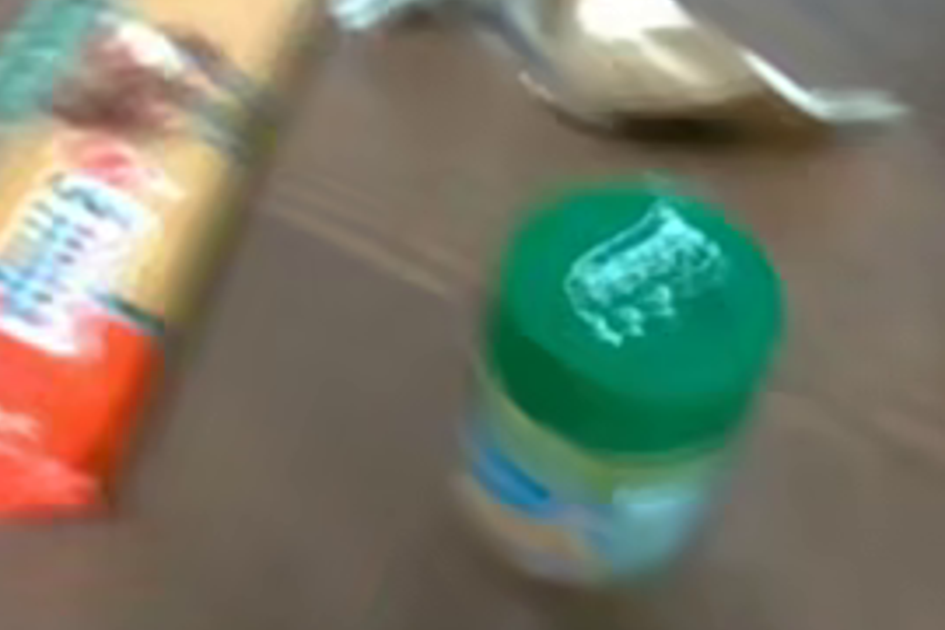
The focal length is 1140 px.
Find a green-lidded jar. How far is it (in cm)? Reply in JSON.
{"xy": [638, 295], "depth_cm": 24.7}
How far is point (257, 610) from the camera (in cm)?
27.1
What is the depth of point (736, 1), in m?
0.51
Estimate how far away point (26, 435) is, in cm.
25.9
